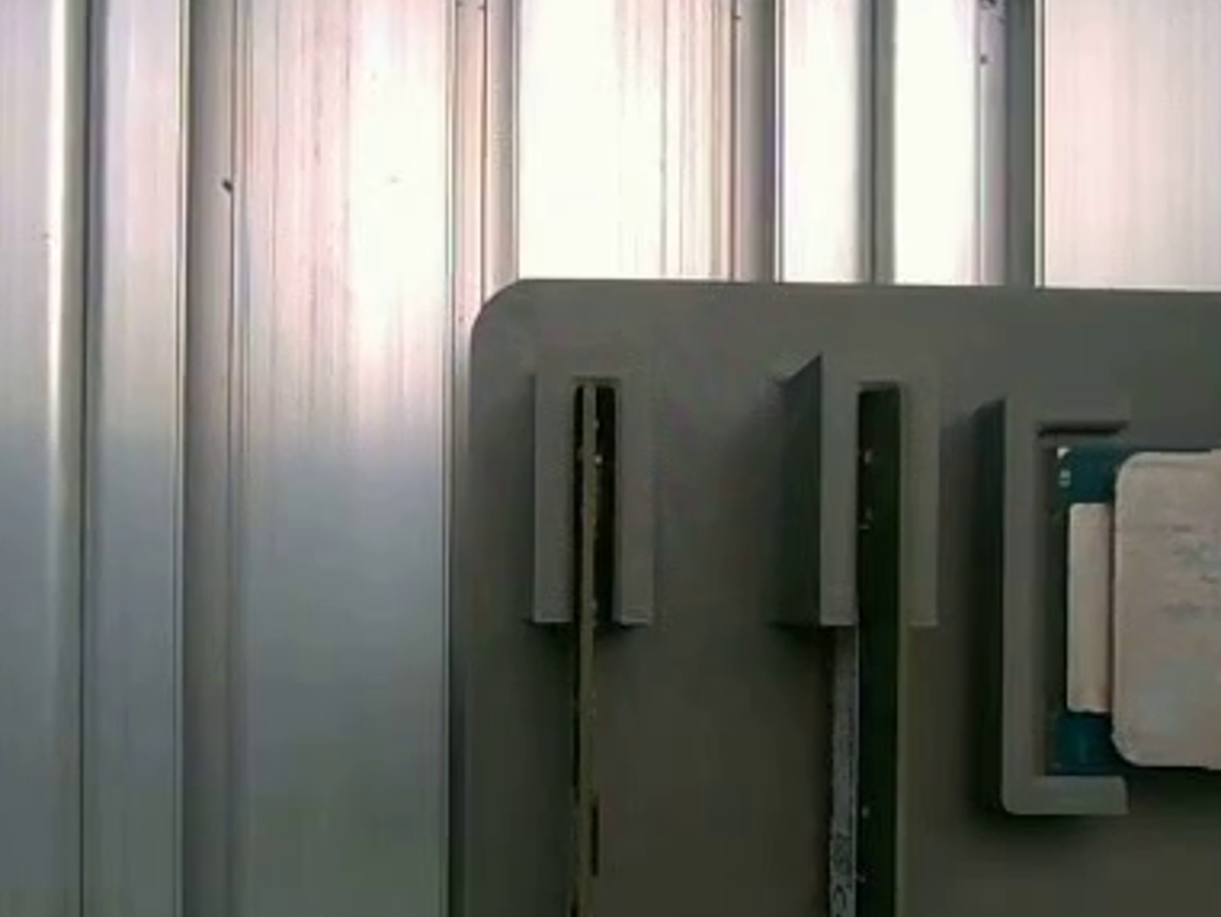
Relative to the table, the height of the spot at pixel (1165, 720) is 2.1 cm.
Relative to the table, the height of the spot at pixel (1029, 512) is 1.9 cm.
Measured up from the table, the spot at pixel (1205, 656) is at 2.1 cm.
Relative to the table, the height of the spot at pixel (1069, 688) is 1.9 cm.
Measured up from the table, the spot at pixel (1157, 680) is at 2.1 cm.
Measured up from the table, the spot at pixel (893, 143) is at 0.0 cm.
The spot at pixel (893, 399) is 3.2 cm above the table.
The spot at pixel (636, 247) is 0.0 cm above the table.
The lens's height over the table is 18.9 cm.
